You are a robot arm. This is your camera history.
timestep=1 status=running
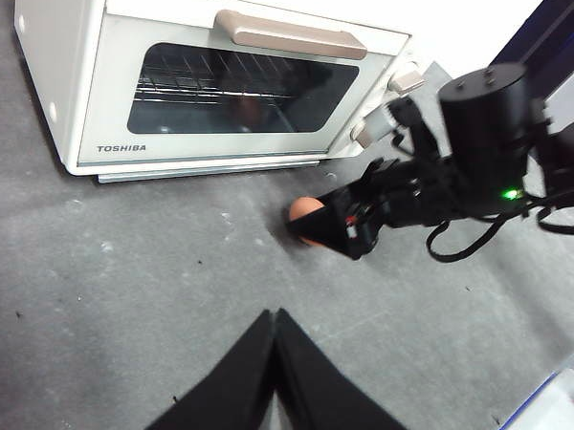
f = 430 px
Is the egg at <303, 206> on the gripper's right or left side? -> The egg at <303, 206>? right.
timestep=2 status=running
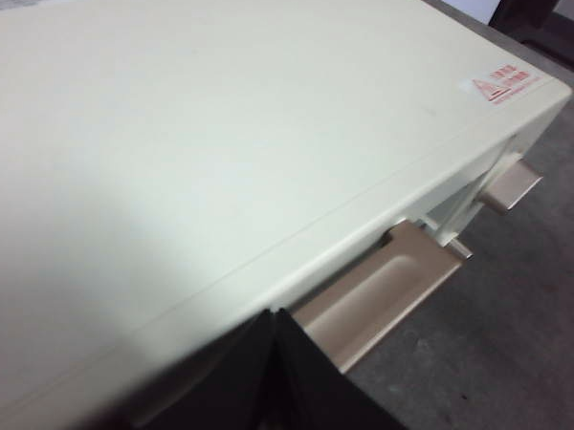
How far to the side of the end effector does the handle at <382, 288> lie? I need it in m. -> Approximately 0.035 m to the right.
